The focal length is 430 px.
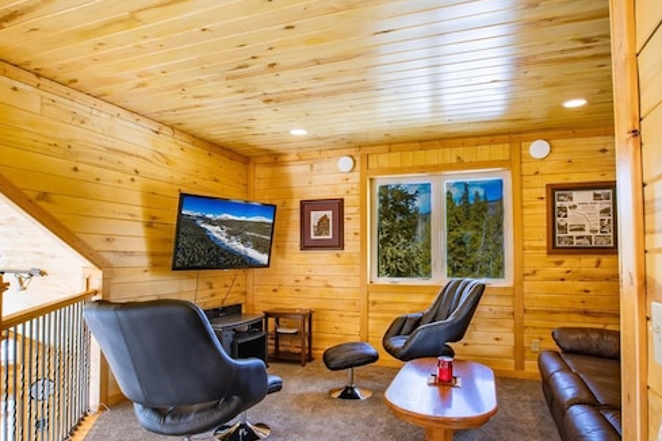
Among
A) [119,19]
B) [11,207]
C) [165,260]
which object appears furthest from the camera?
[165,260]

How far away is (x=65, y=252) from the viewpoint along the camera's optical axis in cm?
313

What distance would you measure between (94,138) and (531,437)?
12.0 ft

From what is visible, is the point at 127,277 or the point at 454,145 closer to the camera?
the point at 127,277

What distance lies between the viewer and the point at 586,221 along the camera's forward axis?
3.93m

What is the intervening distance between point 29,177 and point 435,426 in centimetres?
281

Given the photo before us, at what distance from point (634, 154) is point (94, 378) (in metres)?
3.52

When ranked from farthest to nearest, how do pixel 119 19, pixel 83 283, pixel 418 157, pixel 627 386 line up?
pixel 418 157 > pixel 83 283 > pixel 119 19 > pixel 627 386

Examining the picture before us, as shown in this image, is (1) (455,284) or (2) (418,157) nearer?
(1) (455,284)

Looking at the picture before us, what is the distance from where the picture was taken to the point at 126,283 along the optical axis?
3387mm

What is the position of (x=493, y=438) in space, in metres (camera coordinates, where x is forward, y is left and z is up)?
(2.70, -1.03, -1.39)

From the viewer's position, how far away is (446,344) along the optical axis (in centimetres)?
345

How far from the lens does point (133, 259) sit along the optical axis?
11.4ft

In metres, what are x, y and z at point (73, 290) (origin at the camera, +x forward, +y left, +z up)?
(3.42, 2.06, -0.56)

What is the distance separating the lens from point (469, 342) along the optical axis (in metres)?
4.17

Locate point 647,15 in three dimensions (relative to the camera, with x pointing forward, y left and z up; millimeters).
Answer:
(913, -655, 423)

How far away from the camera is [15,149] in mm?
2664

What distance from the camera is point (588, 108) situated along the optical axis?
11.2 ft

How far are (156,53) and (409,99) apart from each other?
175 centimetres

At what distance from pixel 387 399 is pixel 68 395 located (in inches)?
82.5

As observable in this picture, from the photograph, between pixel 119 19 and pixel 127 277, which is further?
pixel 127 277

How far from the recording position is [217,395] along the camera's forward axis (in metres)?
2.07

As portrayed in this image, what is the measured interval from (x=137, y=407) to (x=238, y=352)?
1.72m
